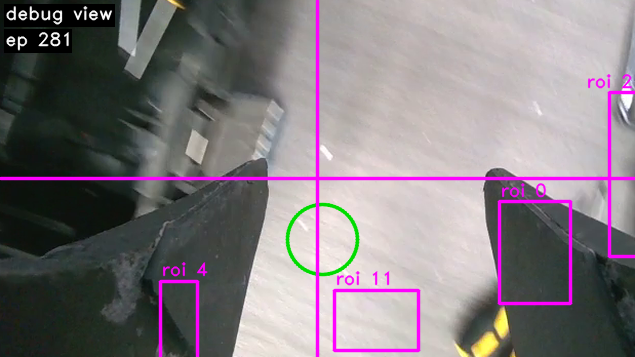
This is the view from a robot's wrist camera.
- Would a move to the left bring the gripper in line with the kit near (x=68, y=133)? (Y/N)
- Y
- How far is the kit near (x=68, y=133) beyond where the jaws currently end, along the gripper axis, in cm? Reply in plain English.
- 13.6 centimeters ahead.
